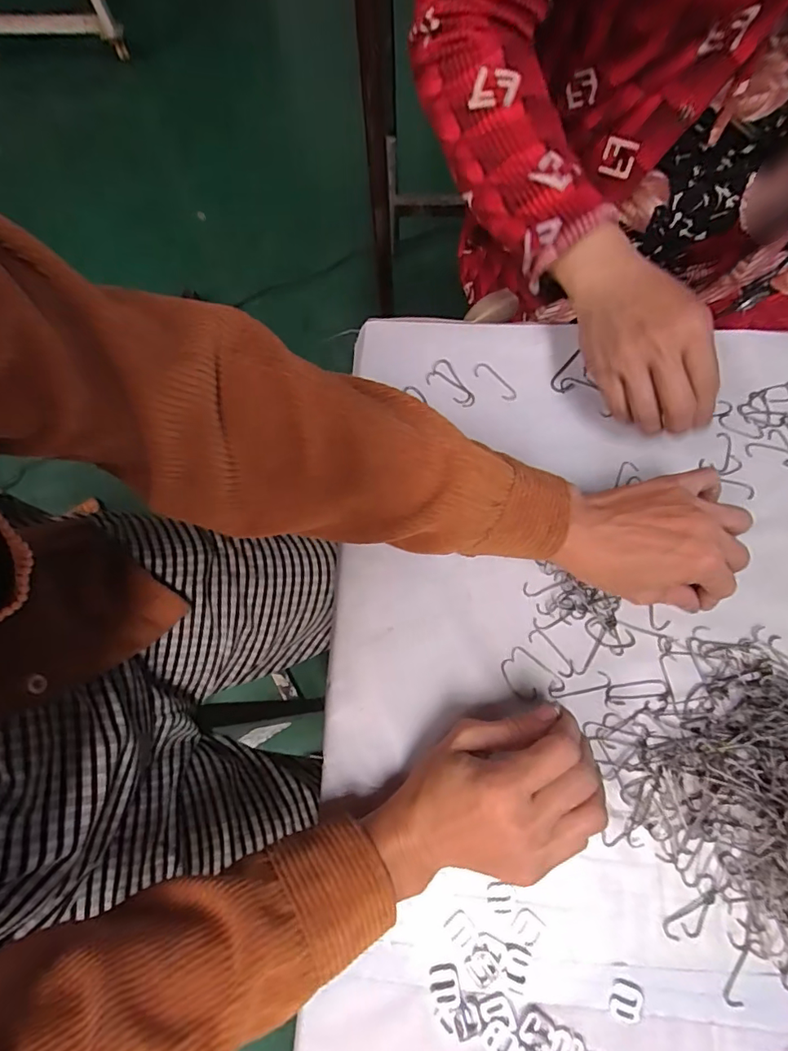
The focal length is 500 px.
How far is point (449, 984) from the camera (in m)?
0.292
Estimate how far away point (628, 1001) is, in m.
0.287
